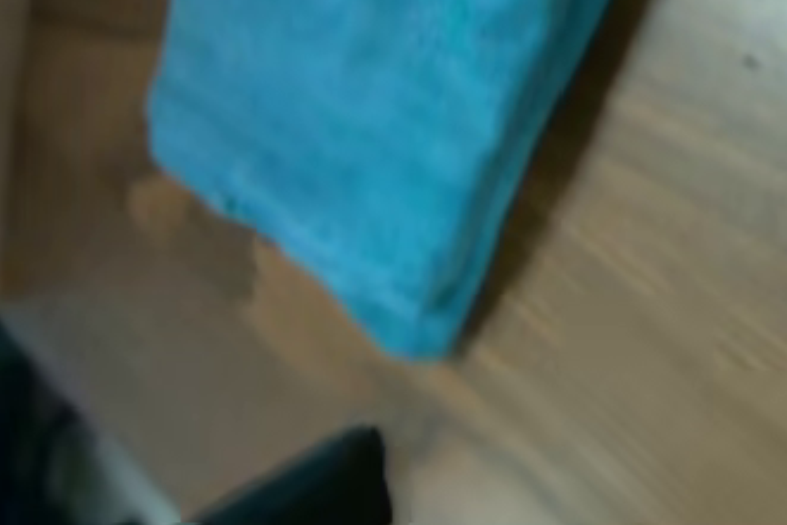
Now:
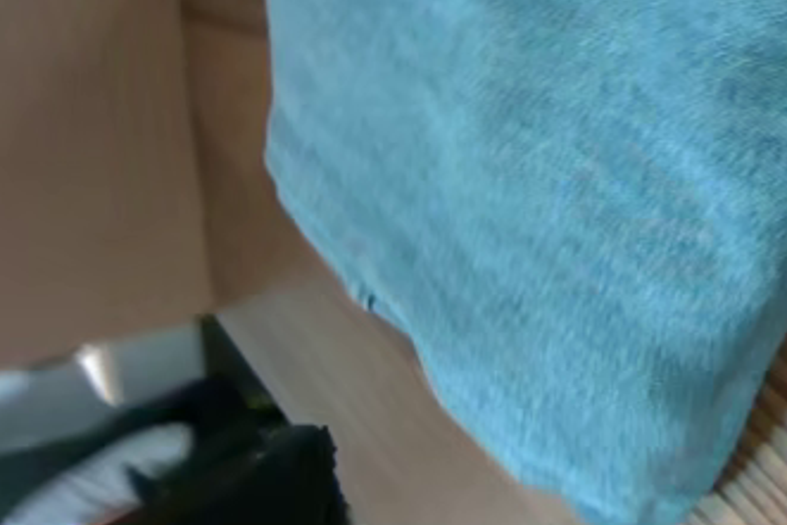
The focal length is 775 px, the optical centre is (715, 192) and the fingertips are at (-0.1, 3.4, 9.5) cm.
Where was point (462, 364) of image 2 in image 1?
[311, 216]
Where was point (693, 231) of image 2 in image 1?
[462, 111]
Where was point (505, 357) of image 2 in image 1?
[343, 202]
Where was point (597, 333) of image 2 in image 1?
[403, 177]
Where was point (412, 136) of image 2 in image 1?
[285, 80]
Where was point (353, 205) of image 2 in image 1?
[229, 134]
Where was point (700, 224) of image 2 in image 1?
[466, 107]
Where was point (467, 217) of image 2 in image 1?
[322, 125]
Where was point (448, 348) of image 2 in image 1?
[301, 208]
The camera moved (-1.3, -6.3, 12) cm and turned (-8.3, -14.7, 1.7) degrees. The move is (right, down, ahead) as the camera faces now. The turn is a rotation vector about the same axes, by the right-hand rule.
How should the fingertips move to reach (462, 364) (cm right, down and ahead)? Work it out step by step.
Same point in image 1: (311, 216)
Lens distortion: small
With the camera's turn undone = (311, 216) rotated by (8.3, 14.7, -1.7) degrees = (537, 114)
Parallax in y = 114 - 364 = -250 px
Pixels from centre = 114 - 192 = -78 px
Depth = (focal length * move down - pixels from centre * move ahead) / parallax = (775 * (-6.3) - (-78) * 12) / (-250) = (-4882.5 - (-936)) / (-250) = -3946.5 / (-250) = 15.8 cm
Right of the camera = (x - centre x) * depth / focal length = (462 - 715) * 15.8 / 775 = -5.2 cm
Down from the camera = (y - centre y) * depth / focal length = (364 - 192) * 15.8 / 775 = 3.5 cm
Offset = (right, down, depth) - fingertips = (-5.2, 3.5, 15.8) - (-0.1, 3.4, 9.5) = (-5.1, 0.1, 6.3) cm
Between the fingers? no
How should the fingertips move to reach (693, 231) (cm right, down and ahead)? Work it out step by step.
Same point in image 1: (462, 111)
Lens distortion: small
With the camera's turn undone = (462, 111) rotated by (8.3, 14.7, -1.7) degrees = (662, 6)
Parallax in y = 6 - 231 = -225 px
Pixels from centre = 6 - 192 = -186 px
Depth = (focal length * move down - pixels from centre * move ahead) / parallax = (775 * (-6.3) - (-186) * 12) / (-225) = (-4882.5 - (-2232)) / (-225) = -2650.5 / (-225) = 11.8 cm
Right of the camera = (x - centre x) * depth / focal length = (693 - 715) * 11.8 / 775 = -0.3 cm
Down from the camera = (y - centre y) * depth / focal length = (231 - 192) * 11.8 / 775 = 0.6 cm
Offset = (right, down, depth) - fingertips = (-0.3, 0.6, 11.8) - (-0.1, 3.4, 9.5) = (-0.2, -2.8, 2.3) cm
Between the fingers? no
